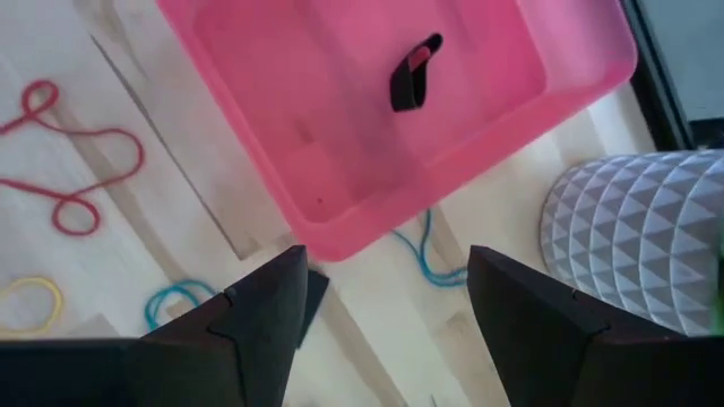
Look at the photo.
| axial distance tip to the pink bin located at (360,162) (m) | 0.167 |
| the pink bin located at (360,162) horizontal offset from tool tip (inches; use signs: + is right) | -0.4 |
